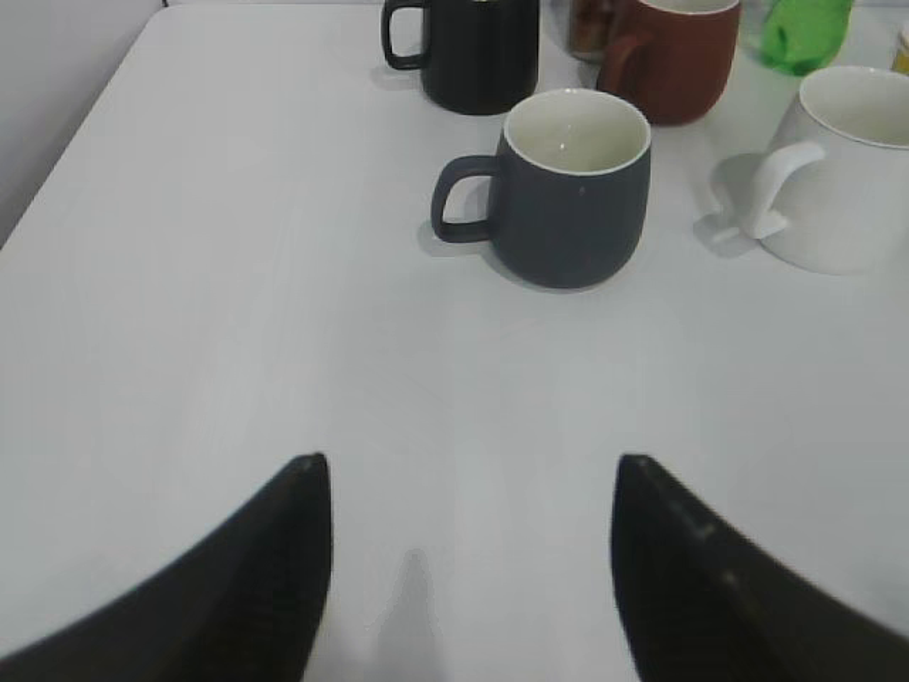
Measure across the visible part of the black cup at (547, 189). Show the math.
Real size ≈ 11.2 cm
Edge pixels: (509, 269), (595, 91)
Apparent size = √((595 − 509)² + (269 − 91)²) = 198 px
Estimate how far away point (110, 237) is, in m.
0.428
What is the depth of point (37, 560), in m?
0.293
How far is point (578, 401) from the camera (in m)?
0.346
